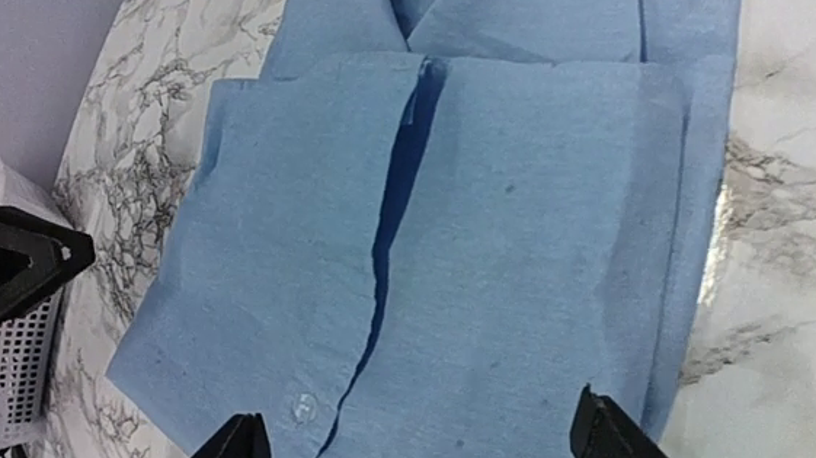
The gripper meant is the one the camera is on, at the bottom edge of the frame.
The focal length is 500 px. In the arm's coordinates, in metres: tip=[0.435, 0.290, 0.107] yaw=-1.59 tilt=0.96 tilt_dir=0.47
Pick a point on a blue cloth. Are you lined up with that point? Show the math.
Blue cloth: pixel (442, 226)
Spot straight below the gripper: (534, 405)
Offset right in the image ~ -0.029 m
Offset up in the image ~ 0.066 m
Image right, in the arm's axes = (cos(yaw), sin(yaw)) = (cos(-1.59), sin(-1.59)) = (-0.019, -1.000)
Image up, in the arm's axes = (-sin(yaw), cos(yaw)) = (1.000, -0.019)
Move = offset right * image right + offset up * image up = -0.029 * (-0.019, -1.000) + 0.066 * (1.000, -0.019) = (0.067, 0.028) m
Target = tip + move = (0.435, 0.290) + (0.067, 0.028) = (0.502, 0.318) m
Length of the move = sqrt(0.067**2 + 0.028**2) = 0.073 m
Lined up (within 0.02 m)? 0.073 >= 0.02, so no
